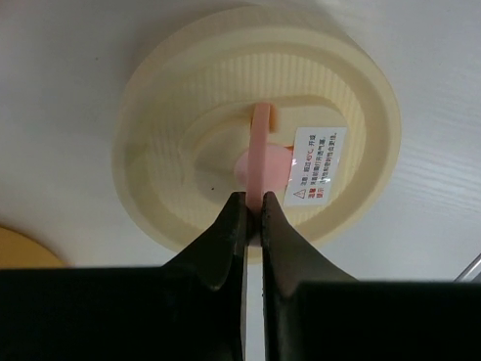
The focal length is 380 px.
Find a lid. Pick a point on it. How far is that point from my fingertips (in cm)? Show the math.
Where the fingertips would meet: pixel (252, 200), depth: about 14.9 cm
Lid: pixel (192, 96), depth: about 13.4 cm
Ahead = object depth - fingertip depth = 13.4 - 14.9 = -1.5 cm
Right of the fingertips: about -2.1 cm
Down from the fingertips: about -3.8 cm
Distance = sqrt(ahead^2 + right^2 + down^2) = sqrt((-1.5)^2 + (-2.1)^2 + (-3.8)^2) = 4.6 cm
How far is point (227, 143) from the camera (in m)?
0.14
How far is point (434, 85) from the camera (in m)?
0.18
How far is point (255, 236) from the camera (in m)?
0.12
